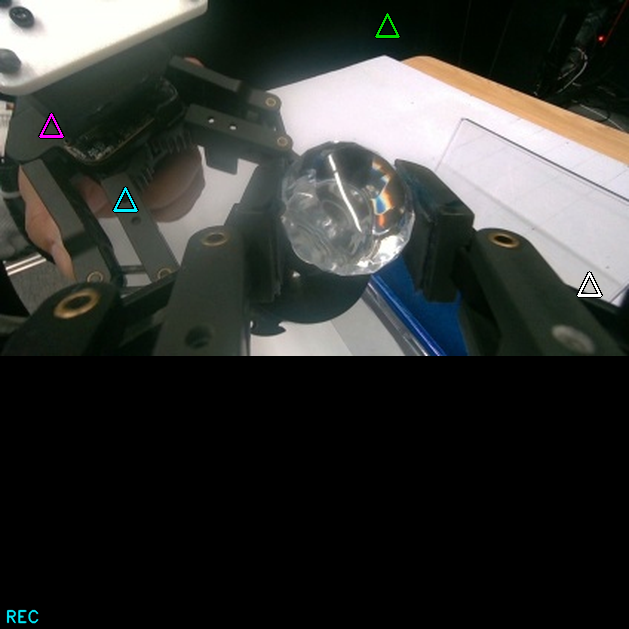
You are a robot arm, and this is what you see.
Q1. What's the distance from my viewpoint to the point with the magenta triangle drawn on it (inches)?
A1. around 4.9 inches

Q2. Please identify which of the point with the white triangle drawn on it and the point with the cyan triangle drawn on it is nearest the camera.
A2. the point with the cyan triangle drawn on it

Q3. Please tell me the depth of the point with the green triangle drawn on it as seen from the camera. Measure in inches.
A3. around 44.6 inches

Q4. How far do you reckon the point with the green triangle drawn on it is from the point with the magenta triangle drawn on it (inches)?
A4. around 46.8 inches

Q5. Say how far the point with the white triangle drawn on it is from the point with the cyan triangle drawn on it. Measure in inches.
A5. around 12.1 inches

